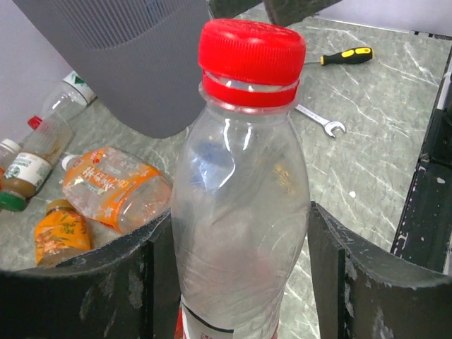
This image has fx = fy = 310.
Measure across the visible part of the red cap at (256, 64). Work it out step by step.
Actual size ≈ 2.9 cm
Opposite edges: (199, 56), (300, 71)
Size in pixels = √((300 - 199)² + (71 - 56)²) = 102 px
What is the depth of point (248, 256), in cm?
10.9
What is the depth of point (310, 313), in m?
0.37
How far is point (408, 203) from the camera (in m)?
0.44
